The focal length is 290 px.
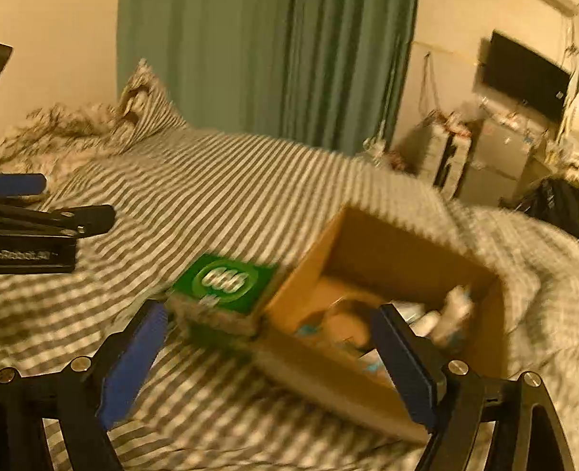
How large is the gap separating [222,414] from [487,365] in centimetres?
26.0

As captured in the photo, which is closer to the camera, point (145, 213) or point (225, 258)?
point (225, 258)

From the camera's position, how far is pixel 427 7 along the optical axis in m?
1.456

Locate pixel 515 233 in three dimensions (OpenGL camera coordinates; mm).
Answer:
(503, 0, -513)

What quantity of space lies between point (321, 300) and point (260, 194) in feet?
0.847

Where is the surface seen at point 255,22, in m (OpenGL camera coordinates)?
(-0.182, 1.253, -1.406)

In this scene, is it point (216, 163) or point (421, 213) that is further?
point (216, 163)

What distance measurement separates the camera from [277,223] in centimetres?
48.1

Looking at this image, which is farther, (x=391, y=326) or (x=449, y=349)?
(x=449, y=349)

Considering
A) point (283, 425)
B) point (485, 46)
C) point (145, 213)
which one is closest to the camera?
point (283, 425)

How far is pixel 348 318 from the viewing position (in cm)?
33.9

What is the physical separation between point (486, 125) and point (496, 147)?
156 mm

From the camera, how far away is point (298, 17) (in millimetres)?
1782

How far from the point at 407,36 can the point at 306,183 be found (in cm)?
187.7

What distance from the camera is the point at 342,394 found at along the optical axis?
8.20 inches

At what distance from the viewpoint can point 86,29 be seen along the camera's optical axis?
0.532 m

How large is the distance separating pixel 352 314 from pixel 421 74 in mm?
2072

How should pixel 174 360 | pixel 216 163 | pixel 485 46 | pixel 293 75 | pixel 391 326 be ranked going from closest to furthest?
pixel 391 326
pixel 174 360
pixel 216 163
pixel 485 46
pixel 293 75

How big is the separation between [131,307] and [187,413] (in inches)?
5.77

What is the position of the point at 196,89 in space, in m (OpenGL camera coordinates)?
(-0.424, 0.675, -1.199)

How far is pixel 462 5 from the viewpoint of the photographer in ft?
4.344

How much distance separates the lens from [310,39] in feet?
6.220

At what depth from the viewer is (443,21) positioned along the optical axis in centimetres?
146.4
